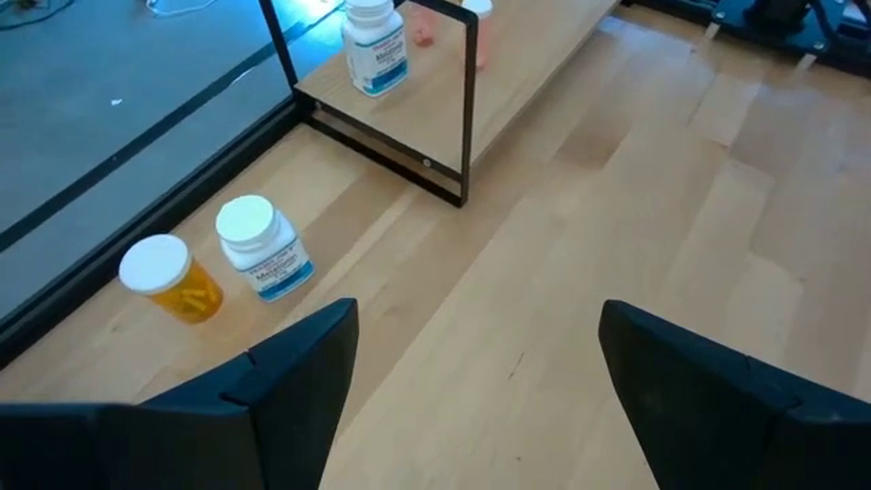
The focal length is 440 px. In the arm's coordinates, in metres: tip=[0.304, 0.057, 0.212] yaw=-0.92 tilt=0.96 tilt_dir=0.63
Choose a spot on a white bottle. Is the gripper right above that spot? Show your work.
White bottle: pixel (261, 245)
Where the gripper would land: (446, 468)
Error right in the picture ≈ -0.128 m
Error up in the picture ≈ 0.127 m
Picture right, in the arm's axes = (cos(yaw), sin(yaw)) = (cos(-0.92), sin(-0.92)) = (0.606, -0.796)
Picture up, in the arm's axes = (-sin(yaw), cos(yaw)) = (0.796, 0.606)
Move = error right × picture right + error up × picture up = -0.128 × (0.606, -0.796) + 0.127 × (0.796, 0.606) = (0.024, 0.179) m
Goal = tip + move = (0.304, 0.057) + (0.024, 0.179) = (0.328, 0.236) m
Distance to move = √(0.024² + 0.179²) = 0.181 m
Lined up (within 0.02 m)? 0.181 ≥ 0.02, so no
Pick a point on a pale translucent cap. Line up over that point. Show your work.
Pale translucent cap: pixel (155, 263)
Where the gripper would land: (446, 468)
Error right in the picture ≈ -0.200 m
Error up in the picture ≈ 0.116 m
Picture right, in the arm's axes = (cos(yaw), sin(yaw)) = (cos(-0.92), sin(-0.92)) = (0.606, -0.796)
Picture up, in the arm's axes = (-sin(yaw), cos(yaw)) = (0.796, 0.606)
Move = error right × picture right + error up × picture up = -0.200 × (0.606, -0.796) + 0.116 × (0.796, 0.606) = (-0.029, 0.229) m
Goal = tip + move = (0.304, 0.057) + (-0.029, 0.229) = (0.275, 0.286) m
Distance to move = √((-0.029)² + 0.229²) = 0.231 m
Lined up before moving (within 0.02 m)? 0.231 ≥ 0.02, so no
